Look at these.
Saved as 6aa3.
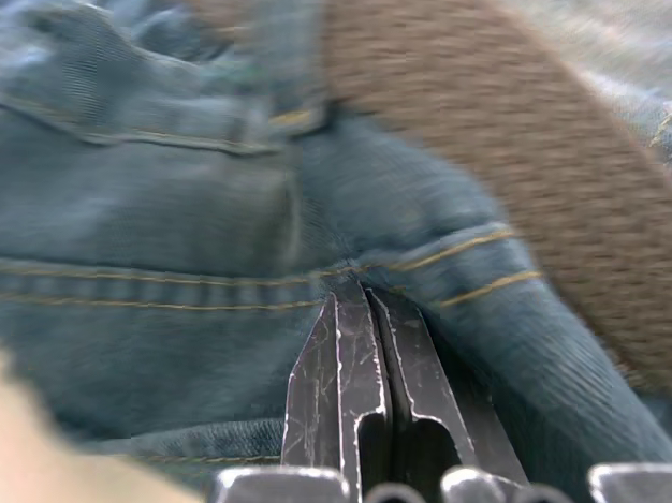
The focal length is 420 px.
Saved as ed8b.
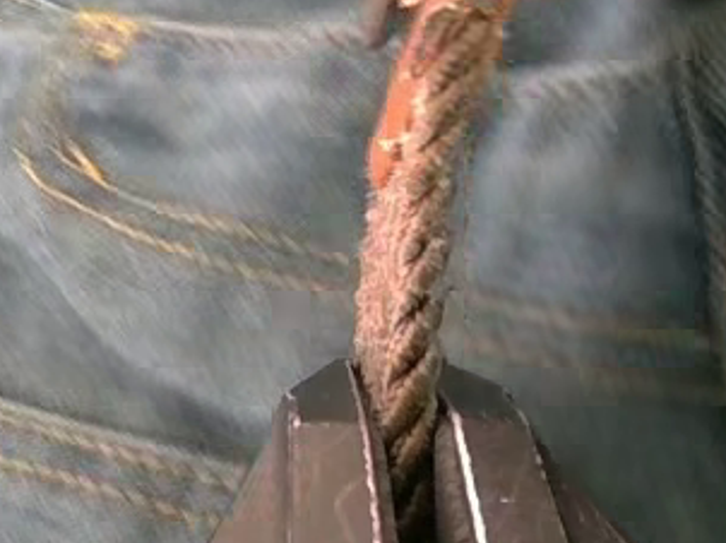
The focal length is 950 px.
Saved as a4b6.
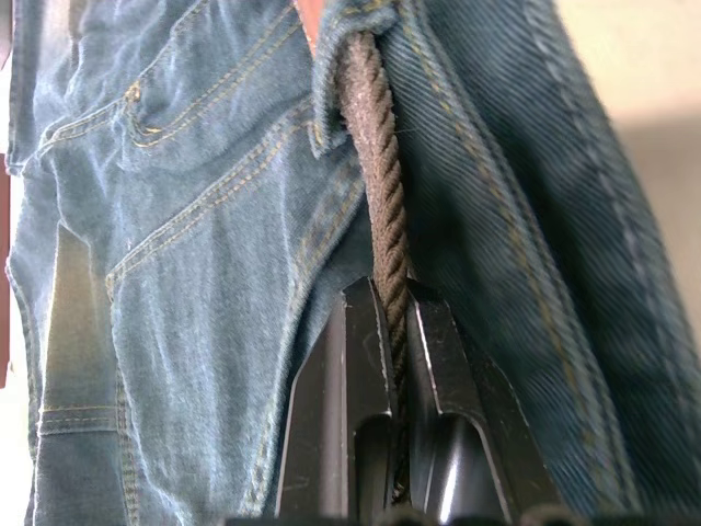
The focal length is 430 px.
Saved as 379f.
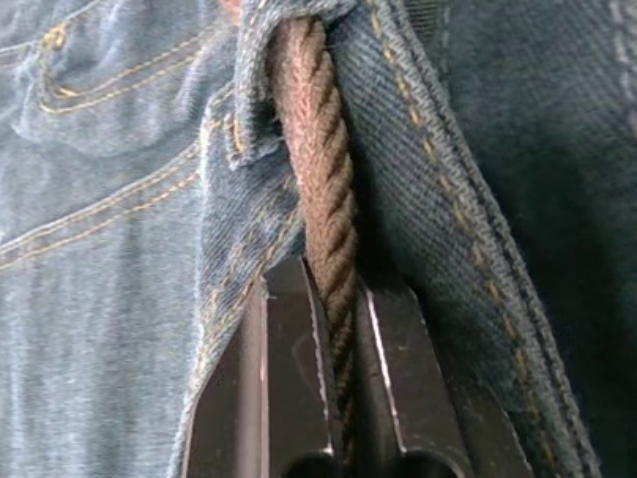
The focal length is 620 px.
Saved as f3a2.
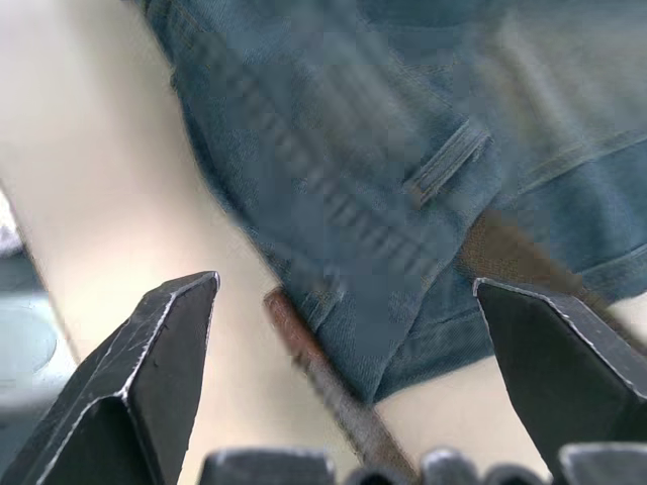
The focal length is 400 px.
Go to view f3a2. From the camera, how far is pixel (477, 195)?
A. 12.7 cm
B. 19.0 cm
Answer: B. 19.0 cm
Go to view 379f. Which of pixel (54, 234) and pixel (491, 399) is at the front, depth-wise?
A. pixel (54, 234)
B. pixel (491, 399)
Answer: B. pixel (491, 399)
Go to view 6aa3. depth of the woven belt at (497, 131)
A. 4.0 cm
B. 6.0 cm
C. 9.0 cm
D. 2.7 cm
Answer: C. 9.0 cm
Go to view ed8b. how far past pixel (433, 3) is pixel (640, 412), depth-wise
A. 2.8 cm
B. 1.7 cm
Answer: A. 2.8 cm
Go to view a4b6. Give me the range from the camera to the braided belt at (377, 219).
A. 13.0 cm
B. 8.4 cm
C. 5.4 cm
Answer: B. 8.4 cm
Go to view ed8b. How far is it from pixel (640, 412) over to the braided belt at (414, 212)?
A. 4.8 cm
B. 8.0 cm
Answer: A. 4.8 cm
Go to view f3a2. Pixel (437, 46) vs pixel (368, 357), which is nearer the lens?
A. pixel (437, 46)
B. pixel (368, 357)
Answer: B. pixel (368, 357)
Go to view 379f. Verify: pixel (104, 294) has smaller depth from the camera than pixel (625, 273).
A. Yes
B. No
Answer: B. No
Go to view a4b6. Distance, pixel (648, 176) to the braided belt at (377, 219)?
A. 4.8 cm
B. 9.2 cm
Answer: A. 4.8 cm
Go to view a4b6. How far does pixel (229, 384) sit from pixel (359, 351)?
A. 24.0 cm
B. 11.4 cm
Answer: B. 11.4 cm
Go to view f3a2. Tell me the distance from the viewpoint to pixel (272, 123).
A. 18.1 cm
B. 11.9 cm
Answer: A. 18.1 cm
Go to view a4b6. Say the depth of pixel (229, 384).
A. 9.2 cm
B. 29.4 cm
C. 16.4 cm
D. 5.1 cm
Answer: C. 16.4 cm
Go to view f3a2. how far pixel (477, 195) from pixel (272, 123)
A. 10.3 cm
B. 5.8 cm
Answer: A. 10.3 cm
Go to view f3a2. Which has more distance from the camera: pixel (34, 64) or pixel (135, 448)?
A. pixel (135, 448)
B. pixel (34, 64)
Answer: B. pixel (34, 64)
